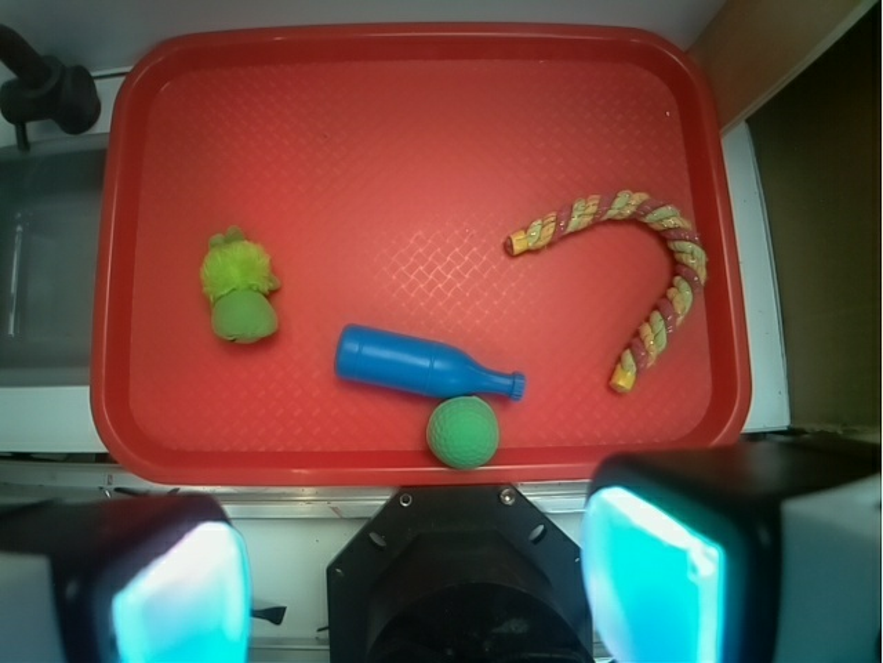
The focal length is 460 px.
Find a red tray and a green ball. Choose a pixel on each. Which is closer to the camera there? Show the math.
Red tray: pixel (414, 138), depth ~ 28.9 cm
Green ball: pixel (462, 431), depth ~ 24.3 cm
Comparison: 24.3 < 28.9
Answer: green ball
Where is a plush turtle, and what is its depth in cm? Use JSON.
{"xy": [239, 287], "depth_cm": 25.3}
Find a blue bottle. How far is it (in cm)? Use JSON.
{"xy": [422, 365], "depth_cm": 25.0}
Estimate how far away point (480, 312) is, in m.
0.281
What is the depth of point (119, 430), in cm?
26.8
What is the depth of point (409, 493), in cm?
25.7
